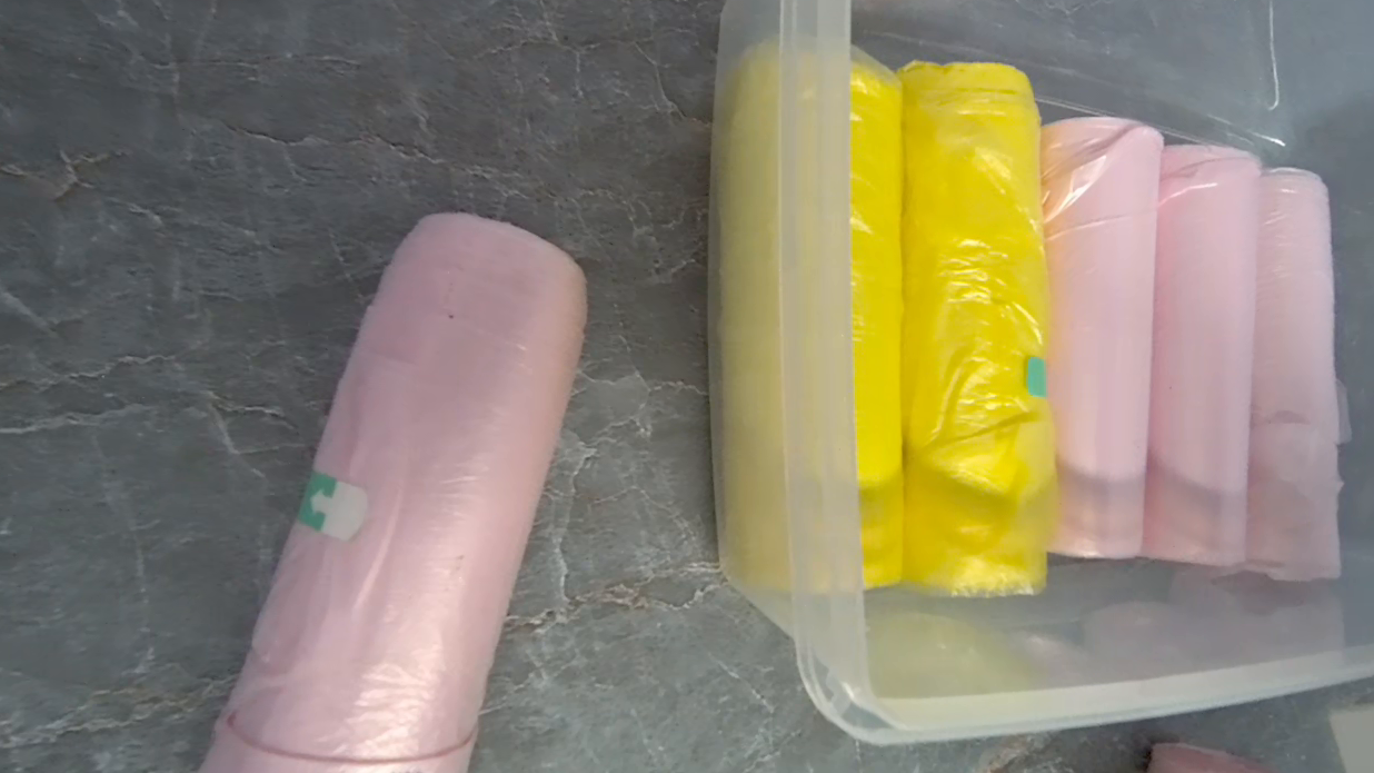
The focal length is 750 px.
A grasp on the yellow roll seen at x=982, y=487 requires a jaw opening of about 40mm.
